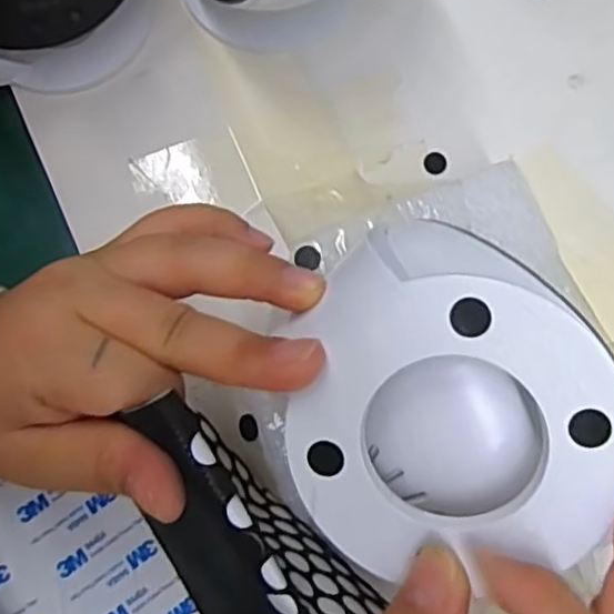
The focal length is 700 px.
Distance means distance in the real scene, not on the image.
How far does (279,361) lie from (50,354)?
62 millimetres

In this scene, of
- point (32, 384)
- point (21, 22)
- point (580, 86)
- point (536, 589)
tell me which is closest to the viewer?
point (536, 589)

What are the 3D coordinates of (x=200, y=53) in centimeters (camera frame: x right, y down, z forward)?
(-5.1, -12.1, 33.5)

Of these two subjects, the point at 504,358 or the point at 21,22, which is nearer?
the point at 504,358

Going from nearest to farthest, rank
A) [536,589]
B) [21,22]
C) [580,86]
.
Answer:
[536,589], [21,22], [580,86]

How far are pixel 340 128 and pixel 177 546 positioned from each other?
0.196 meters

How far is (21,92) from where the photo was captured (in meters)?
0.329

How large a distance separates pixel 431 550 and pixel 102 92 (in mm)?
257

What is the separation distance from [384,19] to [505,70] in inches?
2.44

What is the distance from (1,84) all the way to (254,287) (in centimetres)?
20.7

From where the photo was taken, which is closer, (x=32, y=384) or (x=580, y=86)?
(x=32, y=384)

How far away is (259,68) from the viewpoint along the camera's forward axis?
335 mm

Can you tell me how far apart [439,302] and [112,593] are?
0.194 metres

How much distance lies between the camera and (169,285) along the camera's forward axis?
0.656 ft

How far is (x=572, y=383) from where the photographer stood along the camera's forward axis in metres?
0.171

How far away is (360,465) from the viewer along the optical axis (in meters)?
0.187

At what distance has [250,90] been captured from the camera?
0.336m

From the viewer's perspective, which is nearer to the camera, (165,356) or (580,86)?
(165,356)

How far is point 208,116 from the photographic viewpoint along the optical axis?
1.098 ft

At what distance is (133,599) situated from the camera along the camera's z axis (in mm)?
283

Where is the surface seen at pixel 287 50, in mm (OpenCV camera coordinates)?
(-10, -122, 334)

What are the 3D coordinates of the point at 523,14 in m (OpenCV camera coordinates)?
(0.104, -0.140, 0.337)

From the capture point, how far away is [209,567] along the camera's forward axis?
0.924 feet
